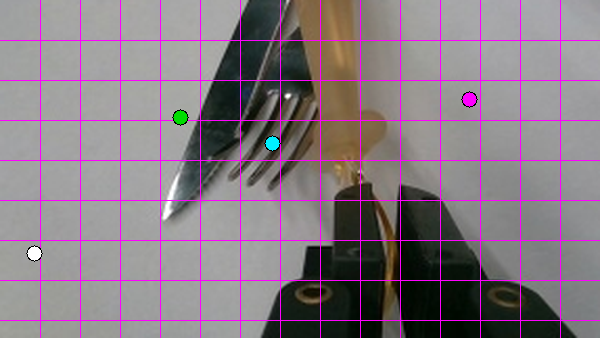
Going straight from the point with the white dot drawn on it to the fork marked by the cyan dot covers 76 mm.
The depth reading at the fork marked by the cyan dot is 140 mm.
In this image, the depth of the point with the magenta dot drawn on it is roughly 136 mm.
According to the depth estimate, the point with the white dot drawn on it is 137 mm from the camera.
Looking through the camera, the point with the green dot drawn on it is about 149 mm away.
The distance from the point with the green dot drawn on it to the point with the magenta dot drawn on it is 90 mm.
